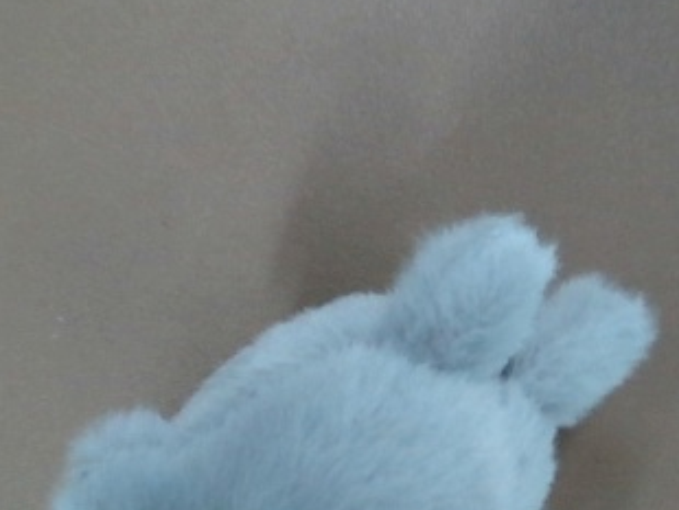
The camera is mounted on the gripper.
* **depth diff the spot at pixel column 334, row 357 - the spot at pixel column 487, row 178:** -5.0 cm
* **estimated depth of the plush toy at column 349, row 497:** 12.0 cm
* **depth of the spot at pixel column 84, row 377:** 20.4 cm
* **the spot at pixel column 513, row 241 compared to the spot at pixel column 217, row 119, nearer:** The spot at pixel column 513, row 241
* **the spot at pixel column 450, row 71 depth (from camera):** 18.5 cm
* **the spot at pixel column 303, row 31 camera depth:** 18.7 cm
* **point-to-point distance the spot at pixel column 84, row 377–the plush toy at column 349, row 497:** 10.4 cm
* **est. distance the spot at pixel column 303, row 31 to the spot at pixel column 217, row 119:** 2.7 cm
